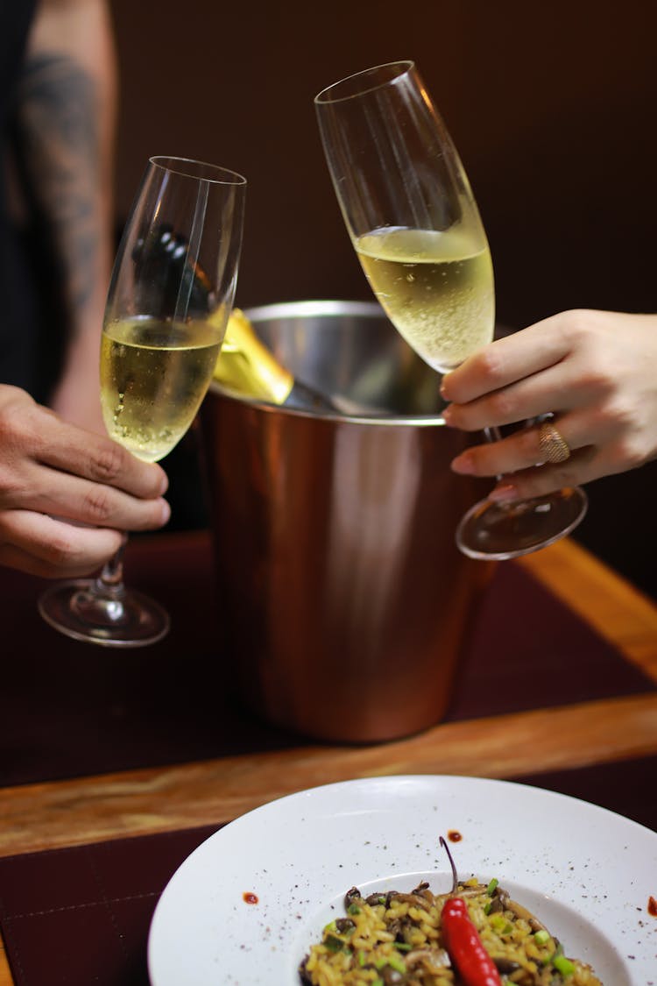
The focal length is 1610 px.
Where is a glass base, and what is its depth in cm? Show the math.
Pixel: (519, 525)
Edges: (456, 542), (587, 505)
Apparent span = sqrt((587 - 456)^2 + (542 - 505)^2) = 136 px
True span ≈ 6.7 cm
Depth = focal length * true span / apparent span = 1610 * 6.7 / 136 = 79.3 cm
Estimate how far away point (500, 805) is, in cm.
70.1
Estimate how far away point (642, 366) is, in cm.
72.7
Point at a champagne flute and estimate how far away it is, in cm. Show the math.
Pixel: (425, 258)
Edges: (362, 73), (531, 550)
Apparent span = sqrt((531 - 362)^2 + (550 - 73)^2) = 506 px
True span ≈ 22.5 cm
Depth = focal length * true span / apparent span = 1610 * 22.5 / 506 = 71.6 cm
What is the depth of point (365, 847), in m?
0.682
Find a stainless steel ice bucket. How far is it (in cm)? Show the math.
Pixel: (340, 533)
Edges: (325, 301), (355, 740)
Apparent span = sqrt((355 - 325)^2 + (740 - 301)^2) = 440 px
True span ≈ 21.7 cm
Depth = focal length * true span / apparent span = 1610 * 21.7 / 440 = 79.4 cm
